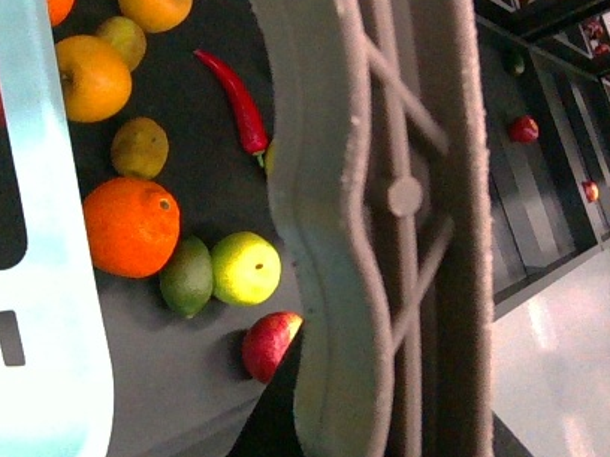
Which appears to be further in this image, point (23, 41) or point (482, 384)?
point (23, 41)

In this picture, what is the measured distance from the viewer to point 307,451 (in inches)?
2.68

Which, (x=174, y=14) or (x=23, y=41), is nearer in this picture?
(x=23, y=41)

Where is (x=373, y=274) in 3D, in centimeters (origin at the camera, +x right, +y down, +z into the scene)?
(0.7, 0.5, 6.5)

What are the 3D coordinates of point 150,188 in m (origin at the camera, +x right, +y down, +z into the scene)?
(-0.140, -0.036, 0.536)

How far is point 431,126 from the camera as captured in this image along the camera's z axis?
2.71 inches

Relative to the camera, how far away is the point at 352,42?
0.062 meters

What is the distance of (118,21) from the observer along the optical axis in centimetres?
58.3

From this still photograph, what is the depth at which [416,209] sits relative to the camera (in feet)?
0.223

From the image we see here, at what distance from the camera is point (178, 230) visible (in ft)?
1.800

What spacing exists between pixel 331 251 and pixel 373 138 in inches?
0.54

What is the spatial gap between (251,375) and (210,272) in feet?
0.412

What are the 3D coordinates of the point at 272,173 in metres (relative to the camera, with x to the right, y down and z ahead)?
(-0.004, -0.007, 0.071)

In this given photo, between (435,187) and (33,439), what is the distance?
20.9 cm

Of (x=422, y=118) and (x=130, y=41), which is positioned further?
(x=130, y=41)

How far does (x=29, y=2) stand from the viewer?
20.8 centimetres

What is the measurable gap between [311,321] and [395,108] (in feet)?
0.086

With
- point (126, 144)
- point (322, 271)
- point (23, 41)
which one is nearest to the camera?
point (322, 271)

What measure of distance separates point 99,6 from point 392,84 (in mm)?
613

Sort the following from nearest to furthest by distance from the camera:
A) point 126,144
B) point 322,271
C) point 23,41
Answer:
point 322,271 < point 23,41 < point 126,144

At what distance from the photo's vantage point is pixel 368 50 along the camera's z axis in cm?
6.4

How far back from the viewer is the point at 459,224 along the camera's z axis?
0.230ft
